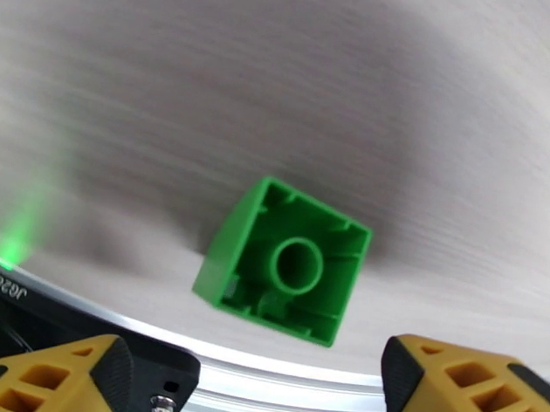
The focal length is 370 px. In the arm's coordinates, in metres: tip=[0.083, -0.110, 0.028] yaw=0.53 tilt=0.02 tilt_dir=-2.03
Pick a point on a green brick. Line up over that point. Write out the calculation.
Green brick: pixel (272, 251)
Going straight down, the gripper lands at: (253, 295)
Error right in the image ≈ 0.004 m
Error up in the image ≈ 0.034 m
Image right, in the arm's axes = (cos(yaw), sin(yaw)) = (cos(0.53), sin(0.53)) = (0.863, 0.506)
Image up, in the arm's axes = (-sin(yaw), cos(yaw)) = (-0.506, 0.863)
Move = error right × image right + error up × image up = 0.004 × (0.863, 0.506) + 0.034 × (-0.506, 0.863) = (-0.014, 0.031) m
Target = tip + move = (0.083, -0.110) + (-0.014, 0.031) = (0.069, -0.079) m
Length of the move = √((-0.014)² + 0.031²) = 0.034 m
Lined up before the move (within 0.02 m)? 0.034 ≥ 0.02, so no
